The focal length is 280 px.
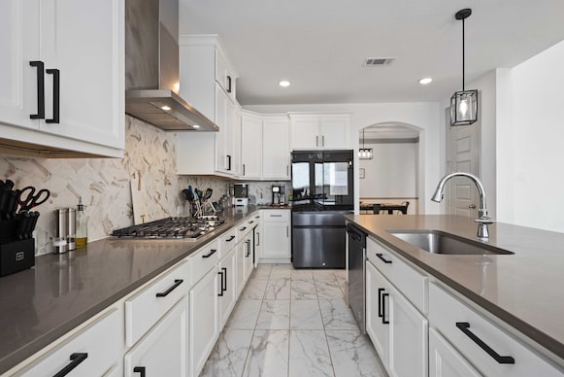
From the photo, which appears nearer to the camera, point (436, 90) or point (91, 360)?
point (91, 360)

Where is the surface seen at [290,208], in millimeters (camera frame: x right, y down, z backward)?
(143, 317, -4388)

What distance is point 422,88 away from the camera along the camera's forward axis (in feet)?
13.9

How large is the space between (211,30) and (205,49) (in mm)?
189

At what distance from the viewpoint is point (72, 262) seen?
3.80 ft

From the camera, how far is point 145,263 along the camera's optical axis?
3.71 feet

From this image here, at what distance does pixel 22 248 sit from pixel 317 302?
8.09 ft

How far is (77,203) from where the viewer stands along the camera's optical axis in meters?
1.49

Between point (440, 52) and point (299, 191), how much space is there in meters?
2.51

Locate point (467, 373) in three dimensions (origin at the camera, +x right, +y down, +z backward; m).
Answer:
(0.55, 0.55, -0.80)

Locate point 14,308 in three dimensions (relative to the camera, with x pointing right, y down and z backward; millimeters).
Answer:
(-671, 301, -710)

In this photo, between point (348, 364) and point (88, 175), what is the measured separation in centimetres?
200

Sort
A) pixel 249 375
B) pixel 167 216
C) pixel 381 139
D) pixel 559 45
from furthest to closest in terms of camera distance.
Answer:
1. pixel 381 139
2. pixel 559 45
3. pixel 167 216
4. pixel 249 375

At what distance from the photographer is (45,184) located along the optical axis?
1300mm

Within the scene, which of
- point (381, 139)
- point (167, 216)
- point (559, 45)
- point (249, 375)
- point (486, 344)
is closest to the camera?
point (486, 344)

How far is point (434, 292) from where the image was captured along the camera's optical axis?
3.32ft

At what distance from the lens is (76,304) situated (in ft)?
2.40

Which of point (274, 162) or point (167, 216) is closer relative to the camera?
point (167, 216)

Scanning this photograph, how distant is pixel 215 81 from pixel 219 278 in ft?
6.03

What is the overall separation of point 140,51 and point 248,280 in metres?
2.57

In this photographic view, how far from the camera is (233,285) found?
7.94ft

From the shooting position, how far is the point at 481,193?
61.7 inches

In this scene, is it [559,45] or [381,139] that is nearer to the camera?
[559,45]
